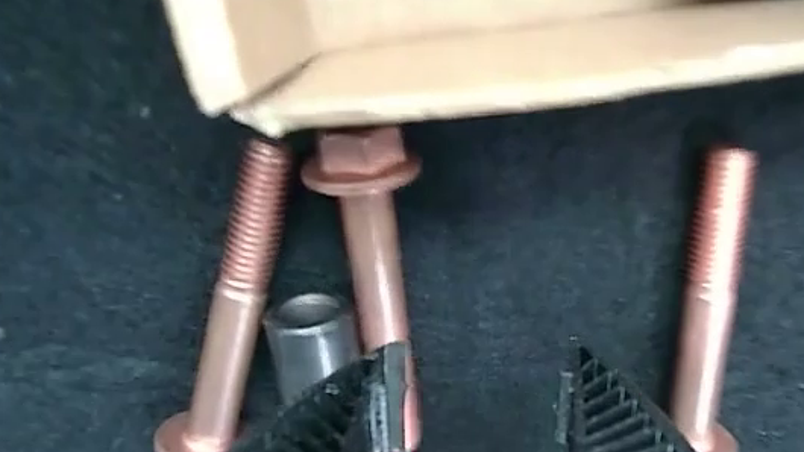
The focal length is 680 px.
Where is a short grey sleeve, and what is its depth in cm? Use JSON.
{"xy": [307, 339], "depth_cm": 14.0}
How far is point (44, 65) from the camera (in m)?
0.136
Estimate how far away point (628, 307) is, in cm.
14.9
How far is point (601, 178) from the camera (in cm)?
14.2
